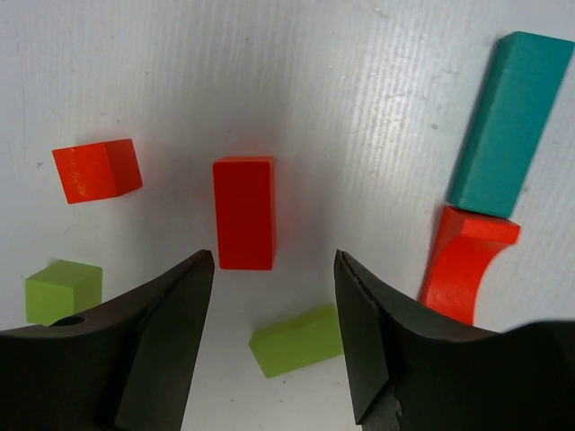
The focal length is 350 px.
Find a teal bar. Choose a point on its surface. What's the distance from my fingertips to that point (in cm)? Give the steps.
Where the fingertips would meet: at (272, 260), depth ≈ 14.9 cm
Teal bar: at (530, 65), depth ≈ 14.3 cm
Ahead = object depth - fingertip depth = 14.3 - 14.9 = -0.6 cm
Right of the fingertips ≈ 10.6 cm
Down from the fingertips ≈ -8.1 cm
Straight-line distance = sqrt(ahead^2 + right^2 + down^2) = sqrt((-0.6)^2 + 10.6^2 + (-8.1)^2) = 13.4 cm
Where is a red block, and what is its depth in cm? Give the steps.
Location: (243, 179)
Opposite edges: (243, 157), (246, 269)
Span in pixels = sqrt((246 - 243)^2 + (269 - 157)^2) = 112 px
Real span ≈ 5.0 cm
Depth = focal length * real span / span in pixels = 350 * 5.0 / 112 = 15.6 cm
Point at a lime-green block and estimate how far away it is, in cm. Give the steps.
Location: (304, 340)
Opposite edges: (290, 319), (305, 366)
Span in pixels = sqrt((305 - 290)^2 + (366 - 319)^2) = 49 px
Real span ≈ 2.6 cm
Depth = focal length * real span / span in pixels = 350 * 2.6 / 49 = 18.6 cm
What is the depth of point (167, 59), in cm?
16.2
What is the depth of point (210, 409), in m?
0.217
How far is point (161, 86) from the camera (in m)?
0.166
